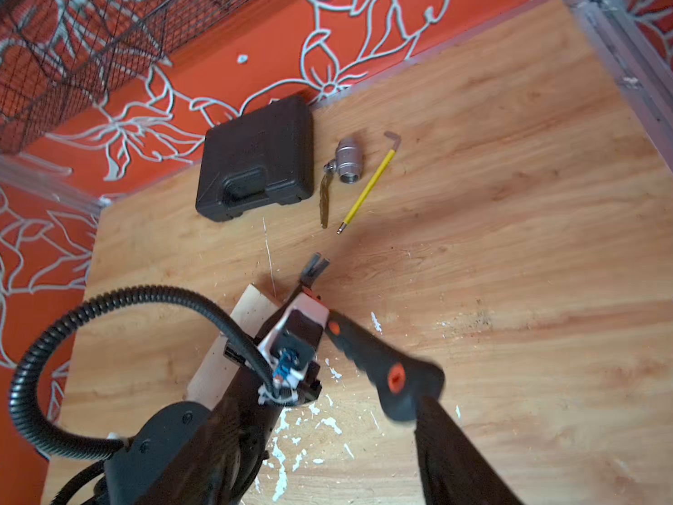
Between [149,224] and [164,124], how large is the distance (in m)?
0.227

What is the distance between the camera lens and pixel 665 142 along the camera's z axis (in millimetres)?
377

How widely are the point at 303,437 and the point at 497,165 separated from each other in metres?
0.459

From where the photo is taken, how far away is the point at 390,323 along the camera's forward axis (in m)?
0.440

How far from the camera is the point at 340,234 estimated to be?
1.681 feet

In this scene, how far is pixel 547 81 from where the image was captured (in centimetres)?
44.7

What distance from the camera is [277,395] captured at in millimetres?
254

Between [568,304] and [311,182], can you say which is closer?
[568,304]

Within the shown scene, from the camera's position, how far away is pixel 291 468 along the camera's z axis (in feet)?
1.438

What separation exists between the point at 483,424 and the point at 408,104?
1.518 ft

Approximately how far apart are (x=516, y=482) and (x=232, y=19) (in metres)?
0.705

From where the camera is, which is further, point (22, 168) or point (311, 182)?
point (22, 168)

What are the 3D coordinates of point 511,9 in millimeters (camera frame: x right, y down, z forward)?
(298, -387, 513)

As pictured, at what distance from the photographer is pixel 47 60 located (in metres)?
0.492

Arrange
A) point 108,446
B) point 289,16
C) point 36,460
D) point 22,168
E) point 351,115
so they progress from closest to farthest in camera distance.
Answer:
1. point 108,446
2. point 289,16
3. point 351,115
4. point 36,460
5. point 22,168

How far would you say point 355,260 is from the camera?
488 millimetres

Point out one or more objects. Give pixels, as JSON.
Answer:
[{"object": "hammer", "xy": [372, 352]}]

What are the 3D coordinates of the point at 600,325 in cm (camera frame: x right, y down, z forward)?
(29.2, 7.5, 34.9)
